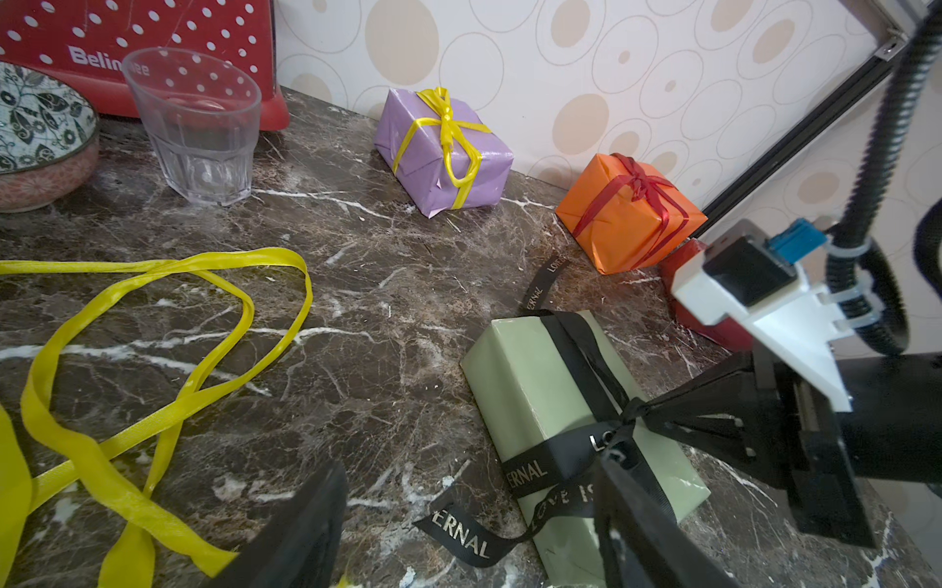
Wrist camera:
Q: does the gripper's pointing line pass within 40 mm of the olive green box located at (530, 387)
A: No
Q: How far must the jaws travel forward to reach the level of the olive green box located at (530, 387)?
A: Approx. 128 mm
Q: Tell me the sideways offset of the black ribbon located at (575, 356) relative to the end effector.
A: 94 mm to the right
Q: How far does the camera sit from the black ribbon located at (575, 356)?
A: Approx. 284 mm
